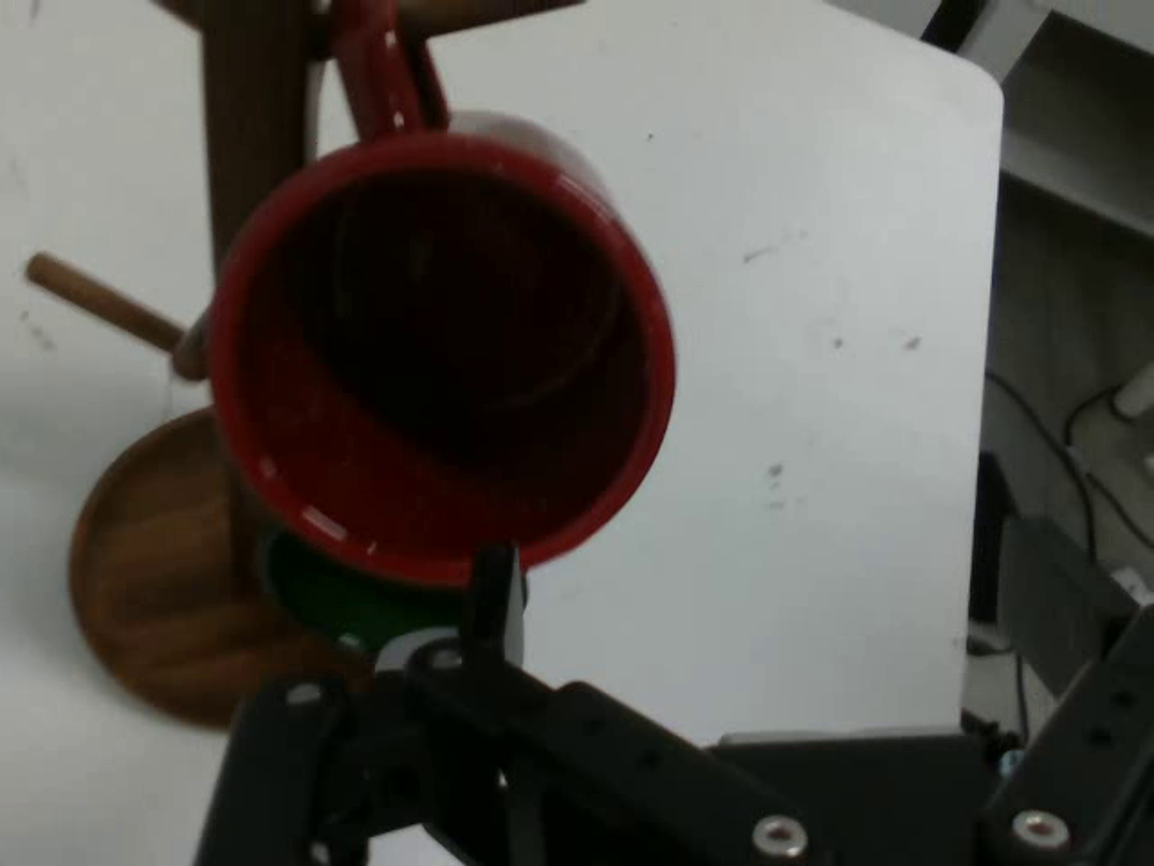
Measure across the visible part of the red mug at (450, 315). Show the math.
True size ≈ 9.5 cm
Opposite edges: (242, 230), (669, 406)
Apparent size = √((669 - 242)² + (406 - 230)²) = 462 px
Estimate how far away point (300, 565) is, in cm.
37.4
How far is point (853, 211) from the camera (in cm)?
66.0
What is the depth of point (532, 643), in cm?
45.8
